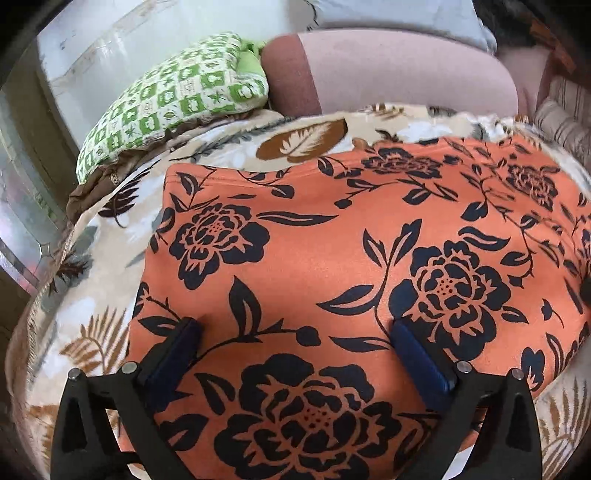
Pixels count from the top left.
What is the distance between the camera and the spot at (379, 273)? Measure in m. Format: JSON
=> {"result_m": 0.112}
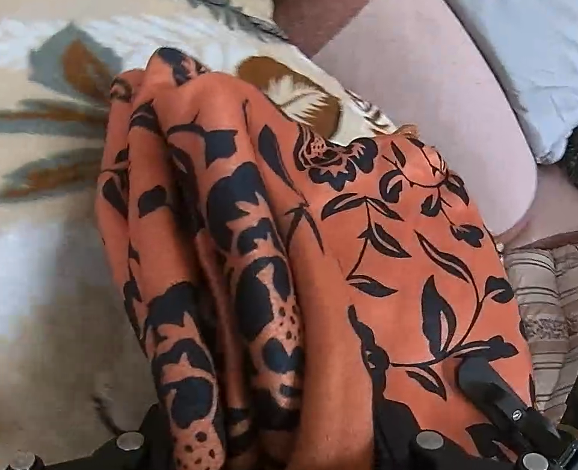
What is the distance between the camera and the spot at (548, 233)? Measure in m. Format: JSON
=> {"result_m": 0.826}
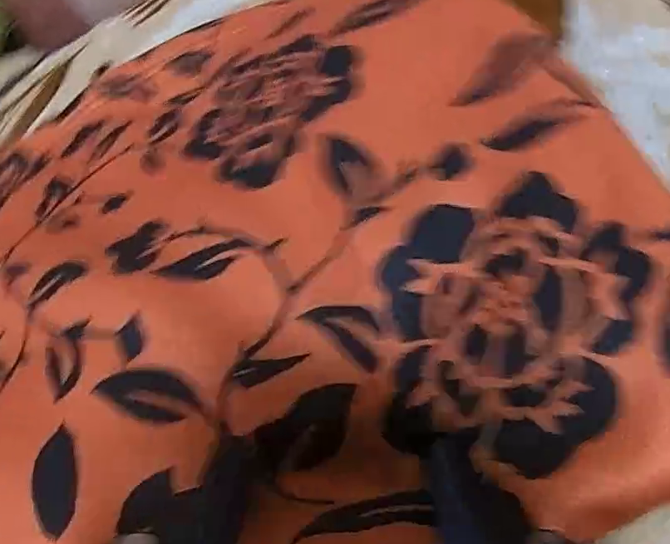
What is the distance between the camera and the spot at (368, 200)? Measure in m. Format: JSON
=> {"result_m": 0.138}
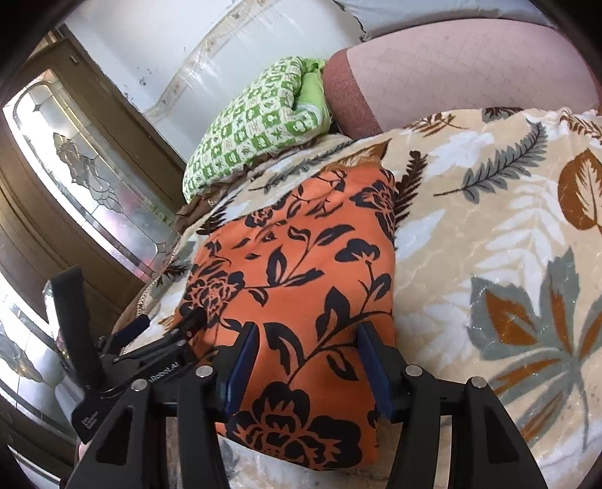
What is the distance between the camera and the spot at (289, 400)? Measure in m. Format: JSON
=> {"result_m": 0.104}
